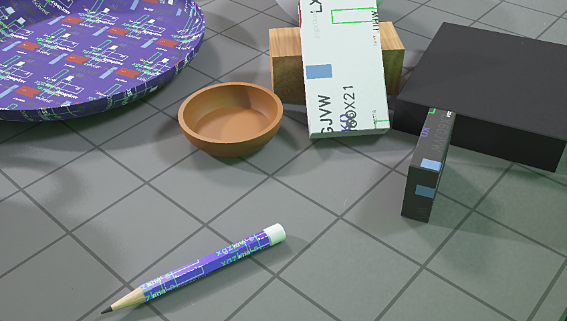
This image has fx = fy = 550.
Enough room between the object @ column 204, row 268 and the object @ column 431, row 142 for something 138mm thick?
No
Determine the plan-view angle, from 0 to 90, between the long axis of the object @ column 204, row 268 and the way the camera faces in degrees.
About 61 degrees
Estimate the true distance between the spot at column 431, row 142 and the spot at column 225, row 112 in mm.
About 161mm
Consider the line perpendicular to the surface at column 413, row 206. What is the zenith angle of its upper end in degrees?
About 90 degrees
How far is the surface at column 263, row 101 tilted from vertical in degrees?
About 20 degrees
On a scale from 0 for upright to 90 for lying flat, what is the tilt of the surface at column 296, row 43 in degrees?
About 90 degrees
